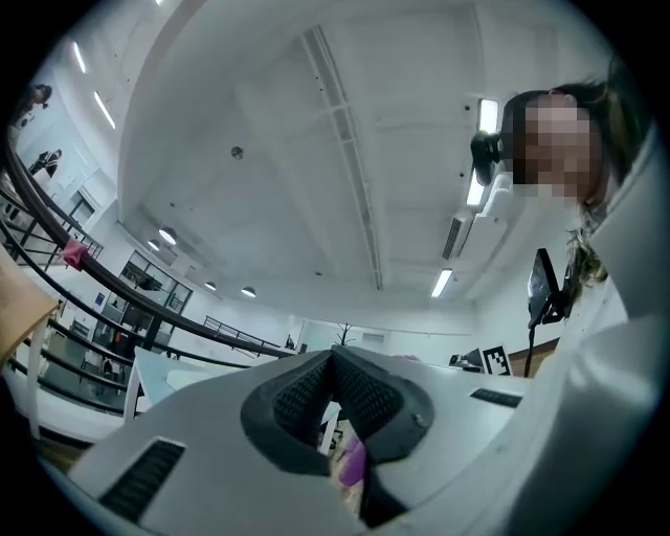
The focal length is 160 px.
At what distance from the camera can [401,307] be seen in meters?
3.983

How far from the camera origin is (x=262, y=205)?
9.516ft

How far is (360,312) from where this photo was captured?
4.141 metres

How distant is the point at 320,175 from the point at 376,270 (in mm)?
2381

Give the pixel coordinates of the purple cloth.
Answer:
(353,462)

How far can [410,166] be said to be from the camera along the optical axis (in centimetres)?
191.1

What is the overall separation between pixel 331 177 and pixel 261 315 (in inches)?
196.66

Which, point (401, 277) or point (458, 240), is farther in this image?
point (401, 277)

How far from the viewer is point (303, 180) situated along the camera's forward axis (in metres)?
2.432

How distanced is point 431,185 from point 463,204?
61.3 cm

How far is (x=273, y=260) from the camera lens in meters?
4.319

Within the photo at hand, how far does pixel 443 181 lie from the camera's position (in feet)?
6.248

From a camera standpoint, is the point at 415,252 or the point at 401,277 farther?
the point at 401,277

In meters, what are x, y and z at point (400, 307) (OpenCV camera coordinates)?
(1.762, 1.065, 3.989)

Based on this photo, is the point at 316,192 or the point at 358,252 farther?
the point at 358,252

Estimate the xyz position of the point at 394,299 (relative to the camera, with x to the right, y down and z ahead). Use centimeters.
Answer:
(161.9, 88.2, 410.4)

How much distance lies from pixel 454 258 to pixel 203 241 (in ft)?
21.774

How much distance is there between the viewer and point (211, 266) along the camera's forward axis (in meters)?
5.068
